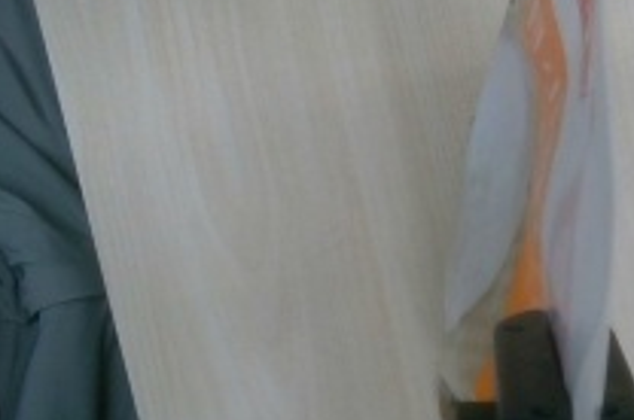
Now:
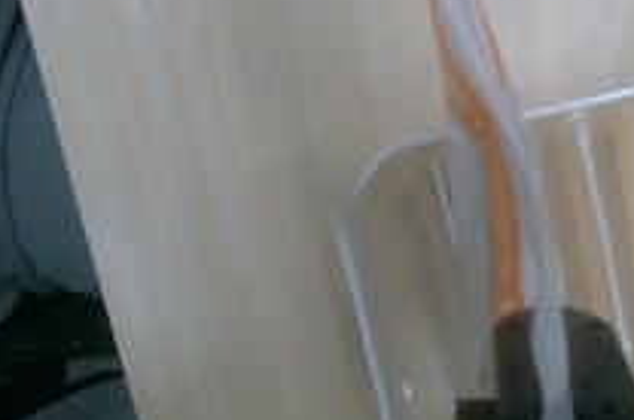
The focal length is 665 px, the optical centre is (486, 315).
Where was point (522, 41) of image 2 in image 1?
out of view
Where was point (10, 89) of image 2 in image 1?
out of view
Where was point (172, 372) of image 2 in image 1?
out of view
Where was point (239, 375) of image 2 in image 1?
out of view
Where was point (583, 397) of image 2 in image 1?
on the gripper
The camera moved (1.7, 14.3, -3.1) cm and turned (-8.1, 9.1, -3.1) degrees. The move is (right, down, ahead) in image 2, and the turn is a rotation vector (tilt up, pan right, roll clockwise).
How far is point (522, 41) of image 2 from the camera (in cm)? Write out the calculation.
Match in image 1: out of view, so can't triangulate
Depth by eye: about 28.9 cm
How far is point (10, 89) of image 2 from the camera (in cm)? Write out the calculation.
Match in image 1: out of view, so can't triangulate
Depth by eye: about 34.0 cm
